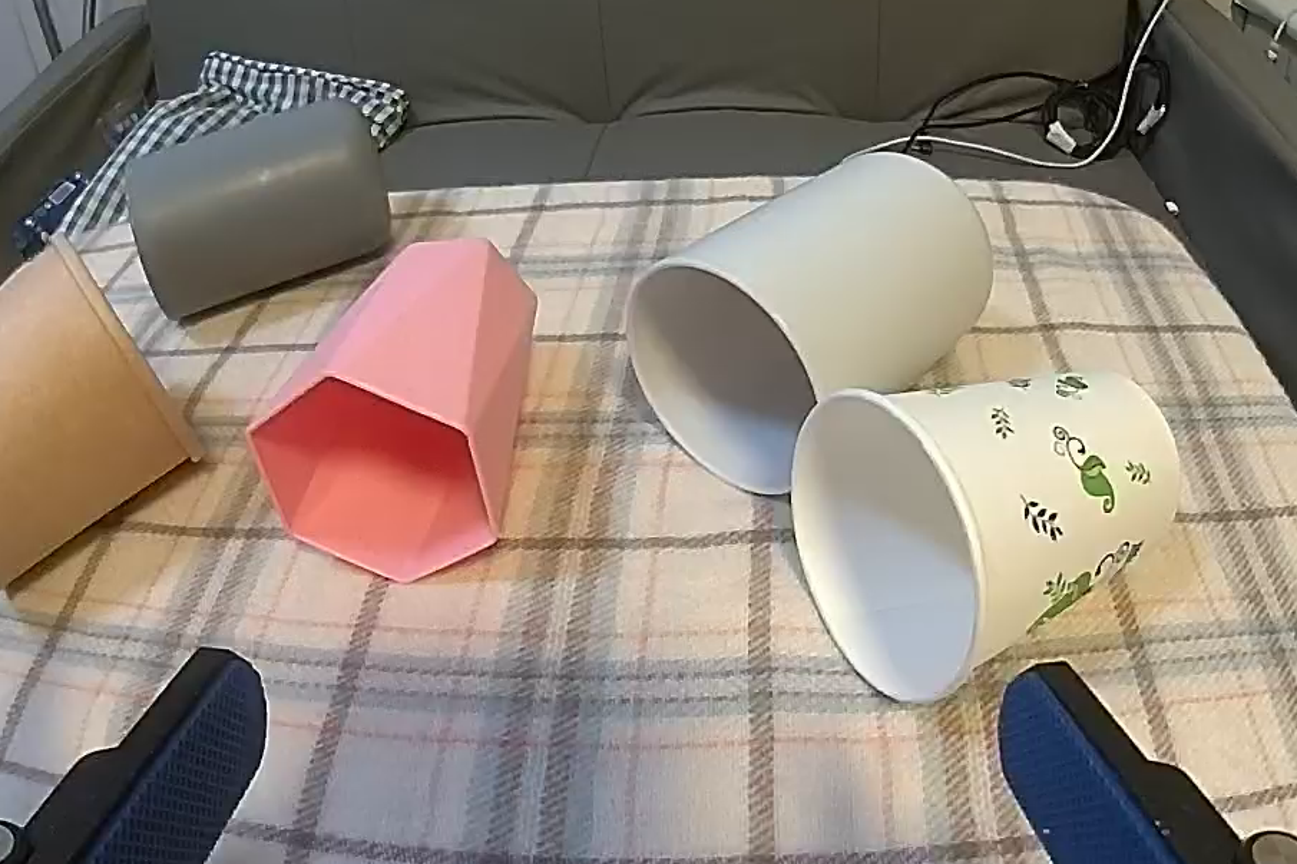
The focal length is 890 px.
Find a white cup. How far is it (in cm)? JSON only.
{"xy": [863, 274], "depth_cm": 22.3}
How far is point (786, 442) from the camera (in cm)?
25.7
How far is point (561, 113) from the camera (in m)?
0.93
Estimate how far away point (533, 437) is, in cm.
27.4
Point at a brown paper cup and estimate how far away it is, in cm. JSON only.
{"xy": [35, 421], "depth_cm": 20.7}
